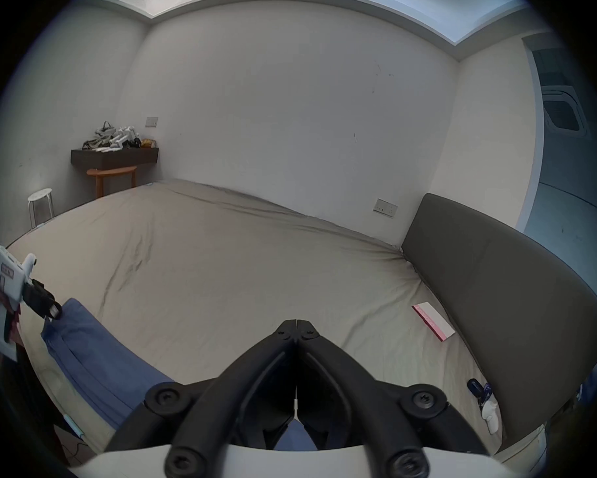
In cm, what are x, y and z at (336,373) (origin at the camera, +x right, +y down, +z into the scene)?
(1.4, 5.1, 5.9)

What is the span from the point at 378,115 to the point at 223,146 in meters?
1.163

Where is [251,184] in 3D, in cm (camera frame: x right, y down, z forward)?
(-35.5, -41.2, 134.2)

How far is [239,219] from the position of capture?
950mm

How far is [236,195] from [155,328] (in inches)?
44.37

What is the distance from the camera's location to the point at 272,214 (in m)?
1.164

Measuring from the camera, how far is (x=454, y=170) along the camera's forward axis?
91.3 cm

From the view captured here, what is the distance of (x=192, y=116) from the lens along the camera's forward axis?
1.158m

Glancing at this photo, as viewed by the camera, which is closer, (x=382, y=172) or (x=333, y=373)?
(x=333, y=373)

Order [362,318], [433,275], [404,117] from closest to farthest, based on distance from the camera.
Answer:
[362,318], [433,275], [404,117]

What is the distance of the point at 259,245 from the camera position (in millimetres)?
775

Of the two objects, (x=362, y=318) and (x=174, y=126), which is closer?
(x=362, y=318)

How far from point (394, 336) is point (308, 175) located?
3.671ft

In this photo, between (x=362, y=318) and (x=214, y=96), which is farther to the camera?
(x=214, y=96)

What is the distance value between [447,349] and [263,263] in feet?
2.554

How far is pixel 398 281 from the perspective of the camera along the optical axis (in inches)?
33.32

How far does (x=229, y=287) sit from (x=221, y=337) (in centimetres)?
17.1

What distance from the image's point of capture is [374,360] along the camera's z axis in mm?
401

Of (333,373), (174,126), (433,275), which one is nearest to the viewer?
(333,373)

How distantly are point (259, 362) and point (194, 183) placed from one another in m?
1.609

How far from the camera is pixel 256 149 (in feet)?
4.071

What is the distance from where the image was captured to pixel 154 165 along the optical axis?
4.377ft

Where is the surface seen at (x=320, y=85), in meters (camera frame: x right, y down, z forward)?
(0.154, -1.075, 1.015)
